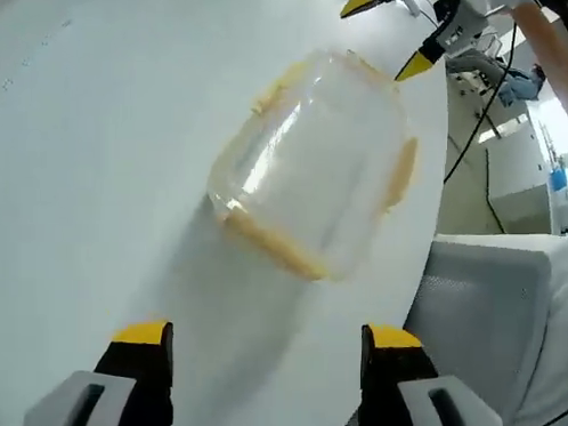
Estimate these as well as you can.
What is the depth value of point (x=138, y=118)? A rough figure will do.
179 mm

Now determine: point (x=293, y=366) or point (x=422, y=243), which is farther from the camera?
point (x=422, y=243)

Farther one, point (x=176, y=225) or point (x=298, y=57)?
point (x=298, y=57)

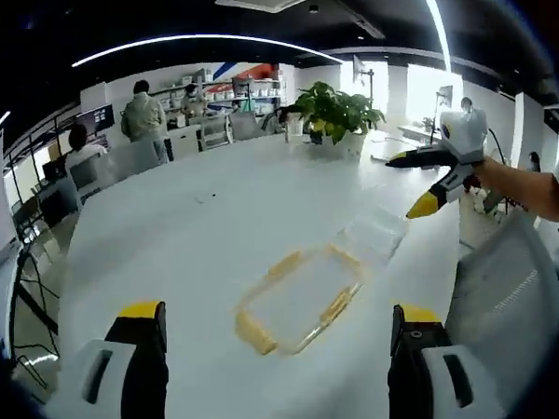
What is the depth value of point (x=380, y=81)? A rough figure will do.
3810 mm

Now determine: the potted plant @ (x=336, y=110) or the white table @ (x=173, y=236), which is farther from the camera?
the potted plant

Farther one, point (x=153, y=161) or point (x=125, y=272)?
point (x=153, y=161)

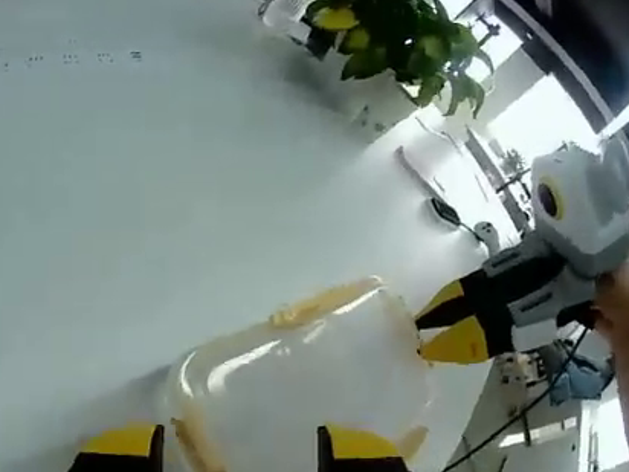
What is the depth value of point (x=452, y=320)? A rough figure will do.
230 mm

Now determine: point (x=435, y=381) or point (x=84, y=376), which is farther from the camera?
point (x=435, y=381)

Farther one, point (x=200, y=274) or point (x=376, y=446)?
point (x=200, y=274)

